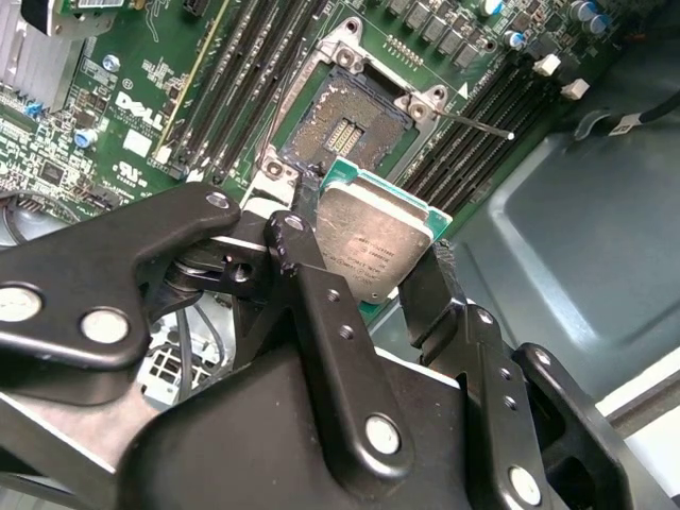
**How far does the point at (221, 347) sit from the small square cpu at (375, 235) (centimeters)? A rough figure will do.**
23 centimeters.

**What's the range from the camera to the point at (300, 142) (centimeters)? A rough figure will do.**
23 centimeters.

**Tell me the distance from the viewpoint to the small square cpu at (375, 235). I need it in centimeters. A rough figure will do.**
14 centimeters.

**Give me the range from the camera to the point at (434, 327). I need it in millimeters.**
126 millimeters.

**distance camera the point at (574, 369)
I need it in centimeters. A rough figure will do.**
15 centimeters.

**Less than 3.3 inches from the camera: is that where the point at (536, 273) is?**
No.

